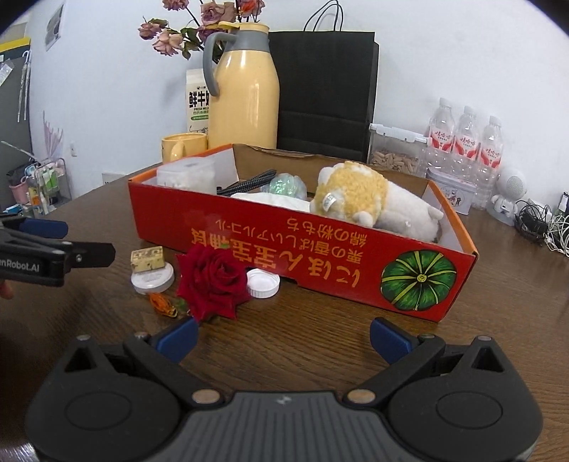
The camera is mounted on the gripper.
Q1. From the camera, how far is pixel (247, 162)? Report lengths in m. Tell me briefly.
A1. Seen from the camera, pixel (247, 162) lies at a depth of 0.422 m.

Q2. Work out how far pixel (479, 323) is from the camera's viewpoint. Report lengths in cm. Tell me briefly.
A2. Looking through the camera, pixel (479, 323) is about 19.8 cm away.

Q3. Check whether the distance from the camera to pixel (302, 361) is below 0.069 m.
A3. Nope.

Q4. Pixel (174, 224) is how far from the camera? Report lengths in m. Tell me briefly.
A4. In camera coordinates, pixel (174, 224) has a depth of 0.238 m.

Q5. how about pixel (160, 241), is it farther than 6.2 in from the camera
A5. Yep.

